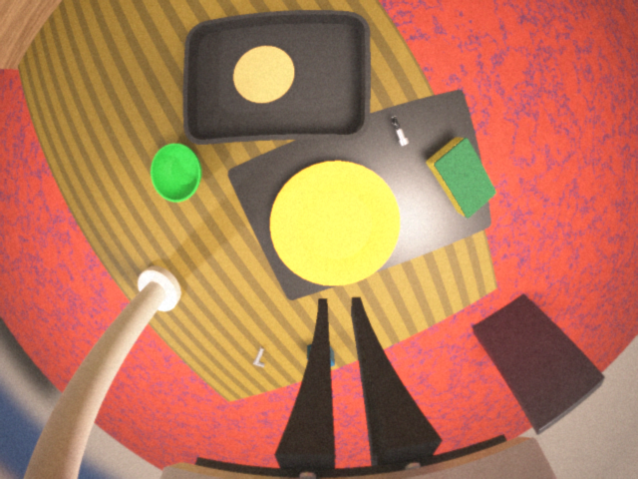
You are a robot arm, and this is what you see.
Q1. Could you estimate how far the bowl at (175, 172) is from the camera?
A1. 14.8 in.

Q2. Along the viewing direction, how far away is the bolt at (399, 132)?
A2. 13.9 in.

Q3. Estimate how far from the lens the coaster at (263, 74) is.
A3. 12.8 in.

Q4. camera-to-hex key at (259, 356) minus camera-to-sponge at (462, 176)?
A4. 6.1 in.

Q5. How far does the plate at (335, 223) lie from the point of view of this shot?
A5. 16.1 in.

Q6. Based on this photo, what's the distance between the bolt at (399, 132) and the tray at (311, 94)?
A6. 5.4 in.

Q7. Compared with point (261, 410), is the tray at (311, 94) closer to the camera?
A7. Yes.

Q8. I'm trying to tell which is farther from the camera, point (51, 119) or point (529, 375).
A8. Point (529, 375).

